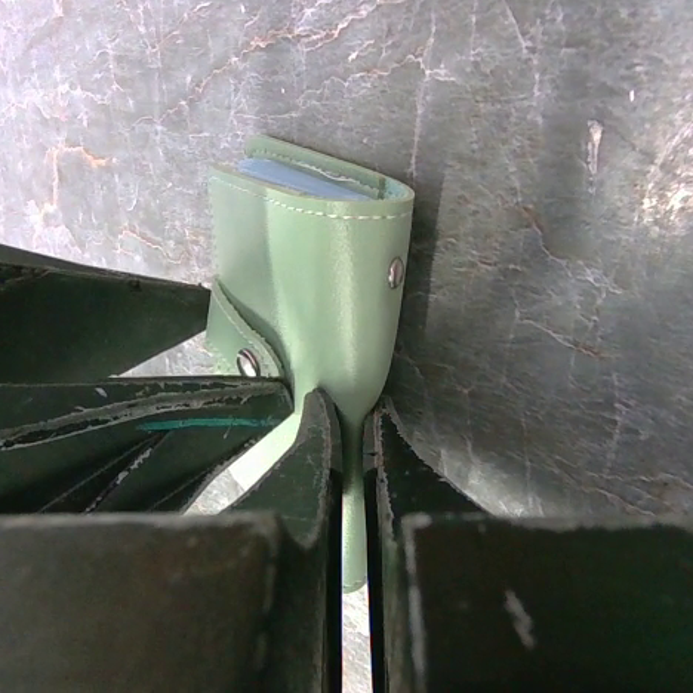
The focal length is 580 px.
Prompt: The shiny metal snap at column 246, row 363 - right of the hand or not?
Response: no

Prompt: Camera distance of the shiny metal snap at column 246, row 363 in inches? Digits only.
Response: 6

